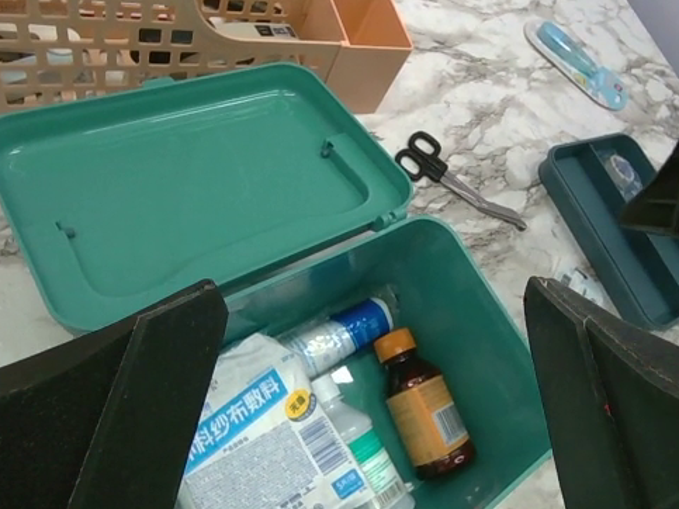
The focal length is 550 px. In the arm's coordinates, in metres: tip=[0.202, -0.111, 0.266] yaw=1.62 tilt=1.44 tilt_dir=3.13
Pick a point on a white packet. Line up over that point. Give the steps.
White packet: at (272, 474)
Going straight down, the gripper lands at: (252, 423)
Offset right in the image ≈ 0.013 m
Offset up in the image ≈ -0.025 m
Image right, in the arm's axes = (cos(yaw), sin(yaw)) = (cos(1.62), sin(1.62)) = (-0.049, 0.999)
Image up, in the arm's axes = (-sin(yaw), cos(yaw)) = (-0.999, -0.049)
Move = offset right · image right + offset up · image up = 0.013 · (-0.049, 0.999) + (-0.025) · (-0.999, -0.049) = (0.024, 0.014) m
New position = tip + move = (0.202, -0.111) + (0.024, 0.014) = (0.226, -0.097) m
Distance to move = √(0.024² + 0.014²) = 0.028 m
Already lined up (within 0.02 m)? 0.028 ≥ 0.02, so no
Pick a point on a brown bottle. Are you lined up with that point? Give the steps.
Brown bottle: at (418, 397)
Going straight down, the gripper lands at: (252, 423)
Offset right in the image ≈ 0.112 m
Offset up in the image ≈ 0.031 m
Image right, in the arm's axes = (cos(yaw), sin(yaw)) = (cos(1.62), sin(1.62)) = (-0.049, 0.999)
Image up, in the arm's axes = (-sin(yaw), cos(yaw)) = (-0.999, -0.049)
Move = offset right · image right + offset up · image up = 0.112 · (-0.049, 0.999) + 0.031 · (-0.999, -0.049) = (-0.036, 0.110) m
New position = tip + move = (0.202, -0.111) + (-0.036, 0.110) = (0.166, -0.001) m
Distance to move = √((-0.036)² + 0.110²) = 0.116 m
Lined up (within 0.02 m)? 0.116 ≥ 0.02, so no
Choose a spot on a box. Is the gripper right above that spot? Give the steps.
Box: at (241, 179)
Going straight down, the gripper lands at: (252, 423)
Offset right in the image ≈ -0.027 m
Offset up in the image ≈ 0.146 m
Image right, in the arm's axes = (cos(yaw), sin(yaw)) = (cos(1.62), sin(1.62)) = (-0.049, 0.999)
Image up, in the arm's axes = (-sin(yaw), cos(yaw)) = (-0.999, -0.049)
Move = offset right · image right + offset up · image up = -0.027 · (-0.049, 0.999) + 0.146 · (-0.999, -0.049) = (-0.145, -0.034) m
New position = tip + move = (0.202, -0.111) + (-0.145, -0.034) = (0.057, -0.145) m
Distance to move = √((-0.145)² + (-0.034)²) = 0.149 m
Lined up (within 0.02 m)? 0.149 ≥ 0.02, so no
